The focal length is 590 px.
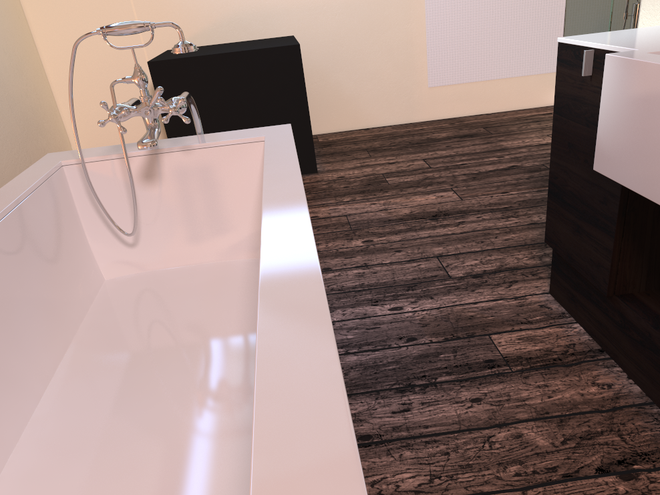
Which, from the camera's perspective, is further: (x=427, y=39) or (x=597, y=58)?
(x=427, y=39)

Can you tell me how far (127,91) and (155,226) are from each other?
3029 mm

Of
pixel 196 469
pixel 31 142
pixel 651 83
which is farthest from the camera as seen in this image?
pixel 31 142

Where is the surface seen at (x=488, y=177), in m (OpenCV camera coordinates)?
(0.90, -0.39, 3.35)

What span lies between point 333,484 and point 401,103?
4.50 meters

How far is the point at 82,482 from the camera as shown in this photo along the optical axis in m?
1.07

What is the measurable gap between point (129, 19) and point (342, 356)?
11.5 ft

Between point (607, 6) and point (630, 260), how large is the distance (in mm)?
3113

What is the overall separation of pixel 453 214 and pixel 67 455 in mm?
2149

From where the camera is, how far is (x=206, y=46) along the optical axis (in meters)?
4.07

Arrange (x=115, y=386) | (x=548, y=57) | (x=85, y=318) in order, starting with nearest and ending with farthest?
1. (x=115, y=386)
2. (x=85, y=318)
3. (x=548, y=57)

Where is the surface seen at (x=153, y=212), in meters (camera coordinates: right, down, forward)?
(-0.56, -0.11, 1.88)

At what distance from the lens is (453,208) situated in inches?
117

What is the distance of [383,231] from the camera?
2.78 meters

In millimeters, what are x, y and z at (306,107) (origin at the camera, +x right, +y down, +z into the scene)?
(-143, -842, 3609)

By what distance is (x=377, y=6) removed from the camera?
4.47 meters

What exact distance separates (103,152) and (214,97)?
69.5 inches

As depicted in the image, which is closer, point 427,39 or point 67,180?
point 67,180

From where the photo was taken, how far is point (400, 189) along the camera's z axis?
3.32 meters

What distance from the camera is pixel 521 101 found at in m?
4.86

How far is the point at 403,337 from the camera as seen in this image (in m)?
1.93

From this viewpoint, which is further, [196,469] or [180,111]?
[180,111]

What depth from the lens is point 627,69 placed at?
1260mm
